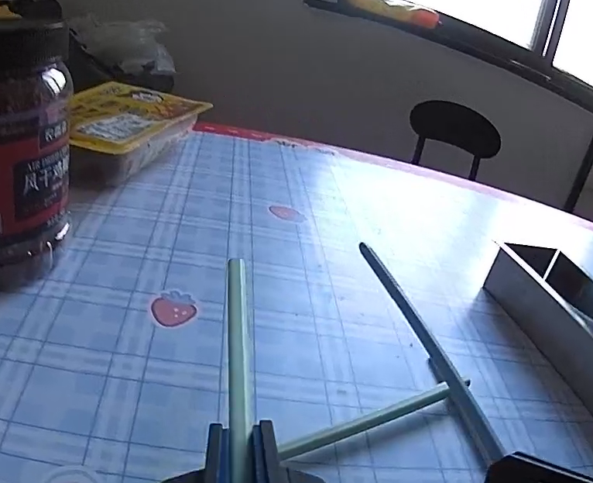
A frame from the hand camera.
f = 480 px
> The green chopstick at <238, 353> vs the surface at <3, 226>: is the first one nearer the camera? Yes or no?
yes
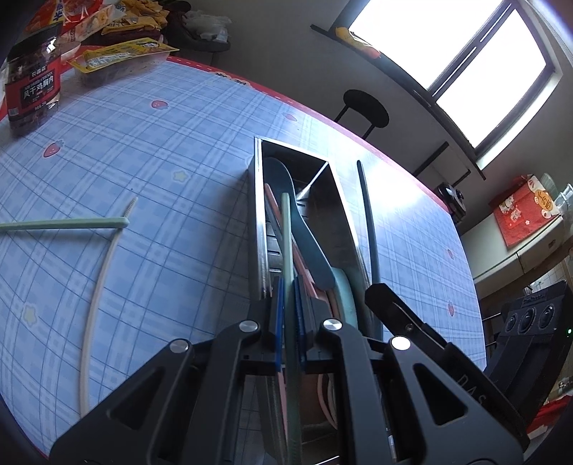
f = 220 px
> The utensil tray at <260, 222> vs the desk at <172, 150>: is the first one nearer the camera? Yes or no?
yes
